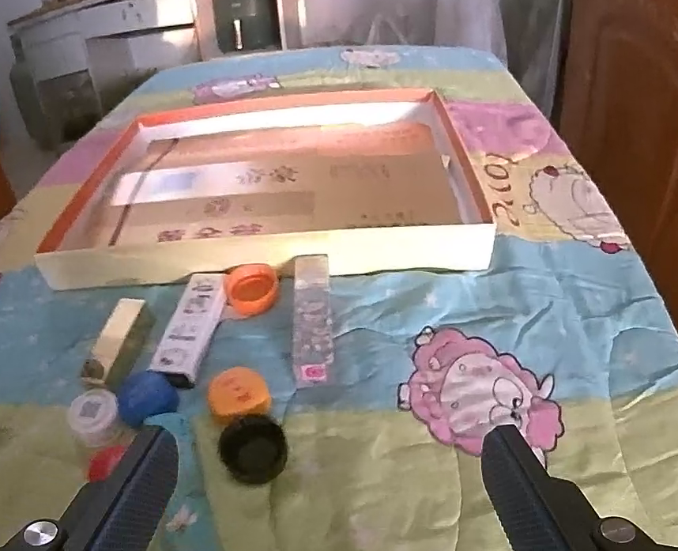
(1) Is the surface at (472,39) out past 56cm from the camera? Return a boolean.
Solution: True
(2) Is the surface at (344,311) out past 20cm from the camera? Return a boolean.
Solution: True
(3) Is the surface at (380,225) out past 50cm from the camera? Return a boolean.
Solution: False
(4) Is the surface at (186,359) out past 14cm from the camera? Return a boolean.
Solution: True
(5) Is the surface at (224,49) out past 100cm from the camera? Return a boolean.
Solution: True
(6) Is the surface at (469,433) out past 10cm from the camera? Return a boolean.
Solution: True
